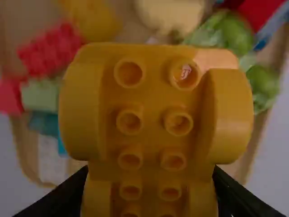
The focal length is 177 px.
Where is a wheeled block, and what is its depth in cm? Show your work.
Location: (153, 106)
Edge pixels: (61, 129), (252, 129)
Apparent span = 252 - 61 = 191 px
Physical span ≈ 5.7 cm
Depth = focal length · physical span / apparent span = 177 · 5.7 / 191 = 5.3 cm
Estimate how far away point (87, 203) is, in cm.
6.3
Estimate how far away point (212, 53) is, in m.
0.055
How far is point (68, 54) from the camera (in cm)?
16.6
